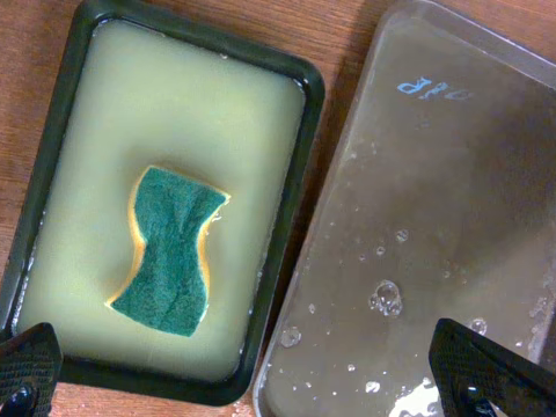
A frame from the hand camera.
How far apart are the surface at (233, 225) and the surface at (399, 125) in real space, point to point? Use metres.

Just about 0.184 m.

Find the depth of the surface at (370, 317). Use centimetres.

It's about 35.7 cm away.

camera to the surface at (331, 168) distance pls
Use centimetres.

Maybe 34.5 cm.

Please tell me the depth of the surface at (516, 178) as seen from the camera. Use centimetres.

That's 40.0 cm.

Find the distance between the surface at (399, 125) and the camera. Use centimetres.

I'd estimate 36.4 cm.

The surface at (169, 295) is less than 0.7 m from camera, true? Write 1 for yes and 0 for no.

1

